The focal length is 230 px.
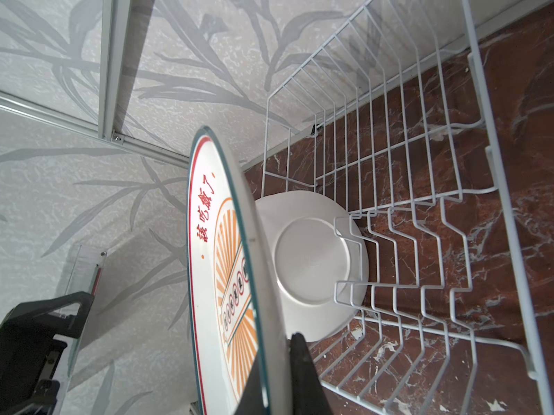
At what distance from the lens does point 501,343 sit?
0.226m

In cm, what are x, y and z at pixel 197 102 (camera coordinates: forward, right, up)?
(55.2, -18.5, 22.9)

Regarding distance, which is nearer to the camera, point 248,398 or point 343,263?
point 248,398

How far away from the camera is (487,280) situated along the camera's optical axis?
247 millimetres

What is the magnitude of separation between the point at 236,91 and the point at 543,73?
1.526 ft

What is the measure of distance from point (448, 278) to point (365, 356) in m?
0.154

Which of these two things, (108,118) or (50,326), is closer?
(50,326)

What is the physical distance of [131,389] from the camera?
66.8 centimetres

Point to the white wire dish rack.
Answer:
(423,180)

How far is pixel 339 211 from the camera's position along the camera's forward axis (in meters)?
0.359

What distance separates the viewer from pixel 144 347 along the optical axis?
2.298ft

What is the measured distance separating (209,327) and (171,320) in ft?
2.159

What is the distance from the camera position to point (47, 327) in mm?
249

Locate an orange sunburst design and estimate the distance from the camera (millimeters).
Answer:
[222, 269], 181 millimeters

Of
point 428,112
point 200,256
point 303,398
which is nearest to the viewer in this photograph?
point 303,398

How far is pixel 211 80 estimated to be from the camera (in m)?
0.483

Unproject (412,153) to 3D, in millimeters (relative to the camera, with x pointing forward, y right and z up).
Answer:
(339, 198, 73)

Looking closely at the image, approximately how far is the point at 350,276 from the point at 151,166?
718 mm

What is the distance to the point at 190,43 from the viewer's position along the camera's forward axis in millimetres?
408
